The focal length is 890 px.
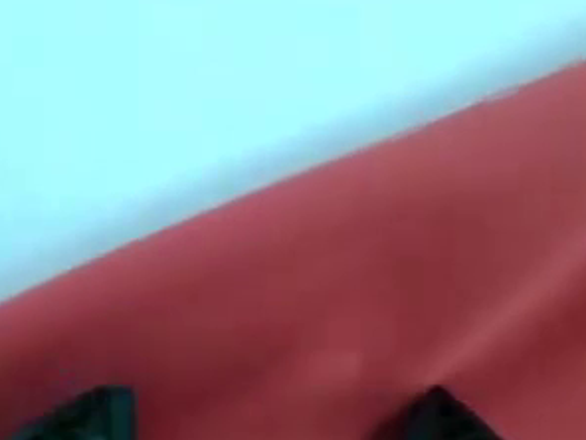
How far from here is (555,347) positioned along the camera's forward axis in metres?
0.13

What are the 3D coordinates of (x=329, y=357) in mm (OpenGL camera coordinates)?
(5, -19, -125)

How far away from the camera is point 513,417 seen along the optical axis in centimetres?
13.7

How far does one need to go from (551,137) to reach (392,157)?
2.0 centimetres

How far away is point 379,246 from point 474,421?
2.6 cm

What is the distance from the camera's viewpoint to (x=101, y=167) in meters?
0.11

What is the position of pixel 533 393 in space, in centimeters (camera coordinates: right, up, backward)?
(3.5, -2.6, -13.7)

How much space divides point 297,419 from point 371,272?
0.02 metres

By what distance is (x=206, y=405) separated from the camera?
125 mm

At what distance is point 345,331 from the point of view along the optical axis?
0.12 m

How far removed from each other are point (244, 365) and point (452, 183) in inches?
1.44

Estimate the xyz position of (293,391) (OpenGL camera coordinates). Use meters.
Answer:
(0.000, -0.024, -0.126)

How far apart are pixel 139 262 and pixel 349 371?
0.03 m

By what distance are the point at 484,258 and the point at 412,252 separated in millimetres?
10

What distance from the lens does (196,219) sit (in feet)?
0.39

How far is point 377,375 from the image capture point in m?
0.13

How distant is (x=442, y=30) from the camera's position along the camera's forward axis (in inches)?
4.50

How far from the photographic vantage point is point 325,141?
11.6 cm
